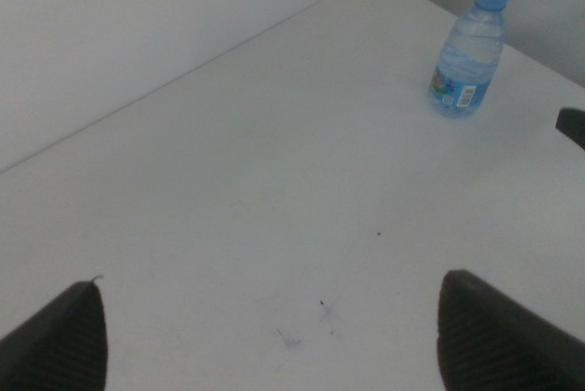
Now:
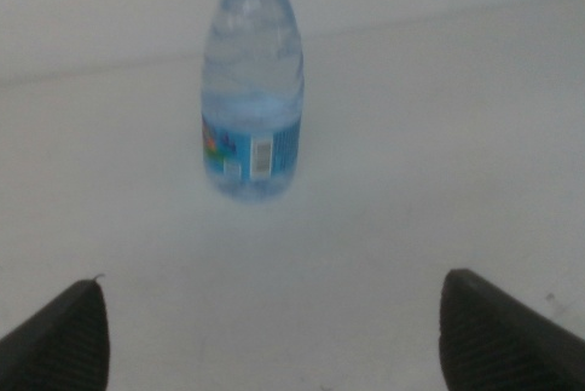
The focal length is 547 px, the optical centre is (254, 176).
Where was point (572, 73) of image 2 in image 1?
[345, 76]
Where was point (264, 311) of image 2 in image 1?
[162, 362]
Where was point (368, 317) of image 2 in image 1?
[225, 345]
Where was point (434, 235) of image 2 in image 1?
[258, 266]
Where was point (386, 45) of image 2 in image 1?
[208, 80]
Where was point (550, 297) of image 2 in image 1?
[328, 293]
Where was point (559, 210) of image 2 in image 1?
[333, 219]
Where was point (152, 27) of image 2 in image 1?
[16, 134]
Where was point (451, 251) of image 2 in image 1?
[269, 276]
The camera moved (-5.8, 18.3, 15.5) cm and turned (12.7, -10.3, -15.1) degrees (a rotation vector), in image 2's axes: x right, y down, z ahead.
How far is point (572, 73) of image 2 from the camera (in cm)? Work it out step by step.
Same point in image 1: (345, 76)
Lens distortion: small
With the camera's turn undone = (345, 76) rotated by (-12.7, 10.3, 15.1) degrees = (456, 237)
Parallax in y = 237 - 73 = 164 px
Pixels from centre = 237 - 176 = 61 px
Depth = (focal length * move down - pixels from centre * move ahead) / parallax = (547 * 18.3 - 61 * 15.5) / 164 = (10010.1 - 945.5) / 164 = 9064.6 / 164 = 55.3 cm
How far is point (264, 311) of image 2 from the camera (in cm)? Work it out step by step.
Same point in image 1: (162, 362)
Lens distortion: small
With the camera's turn undone = (162, 362) rotated by (-12.7, 10.3, 15.1) degrees = (191, 482)
Parallax in y = 482 - 311 = 171 px
Pixels from centre = 482 - 176 = 306 px
Depth = (focal length * move down - pixels from centre * move ahead) / parallax = (547 * 18.3 - 306 * 15.5) / 171 = (10010.1 - 4743) / 171 = 5267.1 / 171 = 30.8 cm
